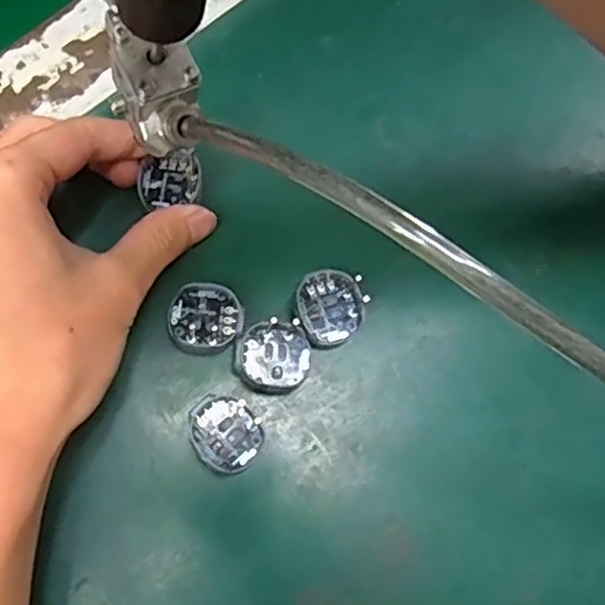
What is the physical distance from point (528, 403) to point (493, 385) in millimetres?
14

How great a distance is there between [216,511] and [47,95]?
0.187 metres

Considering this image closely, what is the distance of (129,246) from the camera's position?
23.0cm

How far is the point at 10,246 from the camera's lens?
0.627 feet

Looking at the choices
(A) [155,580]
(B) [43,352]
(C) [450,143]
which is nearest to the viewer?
(B) [43,352]

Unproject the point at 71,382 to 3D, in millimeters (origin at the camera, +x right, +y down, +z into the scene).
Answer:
(-70, 24, 192)

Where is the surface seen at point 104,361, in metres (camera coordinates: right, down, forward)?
(-0.064, 0.019, 0.207)

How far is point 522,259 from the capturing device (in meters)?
0.293

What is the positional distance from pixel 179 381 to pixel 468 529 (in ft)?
0.392

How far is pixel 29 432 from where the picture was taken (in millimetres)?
180

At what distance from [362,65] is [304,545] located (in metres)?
0.199

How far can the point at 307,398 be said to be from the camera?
25.5cm

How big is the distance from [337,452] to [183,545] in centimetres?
6.6

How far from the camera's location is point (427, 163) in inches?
11.62

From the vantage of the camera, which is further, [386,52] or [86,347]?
[386,52]

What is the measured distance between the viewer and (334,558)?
0.240 m

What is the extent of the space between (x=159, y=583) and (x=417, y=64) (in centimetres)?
23.1

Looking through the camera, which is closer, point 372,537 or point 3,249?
point 3,249

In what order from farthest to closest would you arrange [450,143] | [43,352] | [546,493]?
1. [450,143]
2. [546,493]
3. [43,352]

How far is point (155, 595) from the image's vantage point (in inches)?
8.95

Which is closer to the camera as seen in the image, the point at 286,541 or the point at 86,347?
the point at 86,347

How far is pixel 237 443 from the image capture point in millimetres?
240

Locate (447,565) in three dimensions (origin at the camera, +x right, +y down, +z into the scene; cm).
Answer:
(5.0, 9.5, 24.6)
